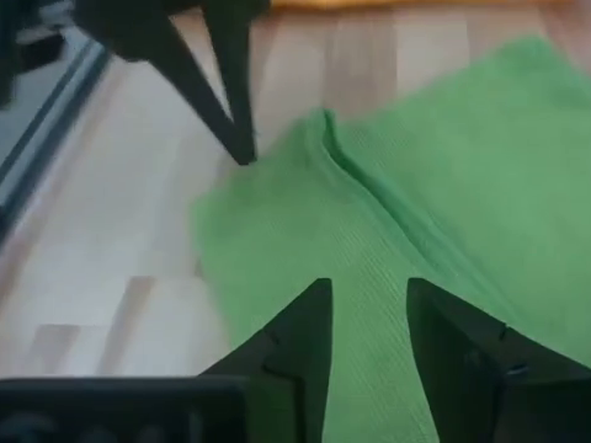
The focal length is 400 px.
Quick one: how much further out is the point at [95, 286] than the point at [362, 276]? About 1.6 in.
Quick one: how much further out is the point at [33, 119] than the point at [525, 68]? About 4.3 in.
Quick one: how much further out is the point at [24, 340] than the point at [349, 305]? About 1.6 in.
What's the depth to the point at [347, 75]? About 9.8 in.
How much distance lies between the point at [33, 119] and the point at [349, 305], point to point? About 11.5 in.
